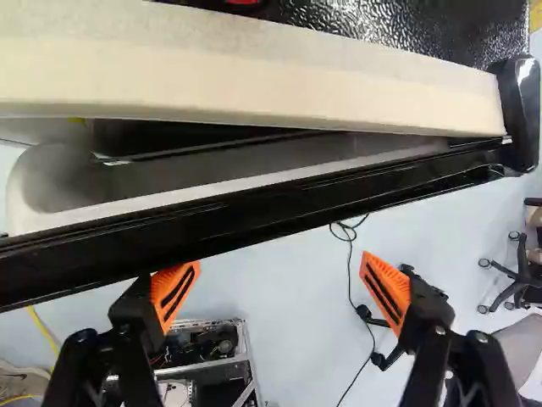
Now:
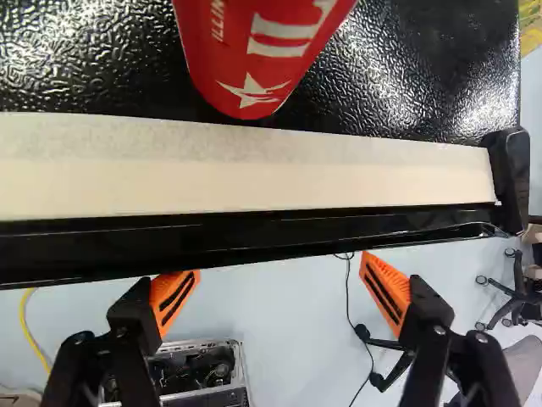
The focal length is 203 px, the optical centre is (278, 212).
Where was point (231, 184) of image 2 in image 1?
[221, 84]
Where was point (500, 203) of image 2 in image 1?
[509, 139]
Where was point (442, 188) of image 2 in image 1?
[449, 113]
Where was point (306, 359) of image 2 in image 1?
[308, 338]
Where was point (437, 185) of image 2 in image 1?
[444, 109]
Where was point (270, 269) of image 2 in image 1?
[272, 249]
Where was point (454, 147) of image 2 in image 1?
[462, 67]
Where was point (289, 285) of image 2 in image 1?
[291, 265]
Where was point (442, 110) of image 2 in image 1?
[448, 30]
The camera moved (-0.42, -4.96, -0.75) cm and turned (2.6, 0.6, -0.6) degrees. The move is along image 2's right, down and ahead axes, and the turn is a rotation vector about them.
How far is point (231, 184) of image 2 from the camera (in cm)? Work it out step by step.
Match in image 1: (221, 84)
Lens distortion: small
With the camera's turn undone = (221, 84) rotated by (-2.6, -0.6, 0.6) degrees = (222, 96)
Disparity in y = 96 - 184 = -88 px
Pixels from centre = 96 - 212 = -116 px
Depth = (focal length * move down - pixels from centre * move ahead) / disparity = (203 * (-4.96) - (-116) * (-0.75)) / (-88) = (-1006.88 - 87) / (-88) = -1093.88 / (-88) = 12.4 cm
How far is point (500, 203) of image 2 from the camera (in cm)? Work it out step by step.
Match in image 1: (509, 139)
Lens distortion: too large to triangulate
Estimated depth ~ 19.4 cm
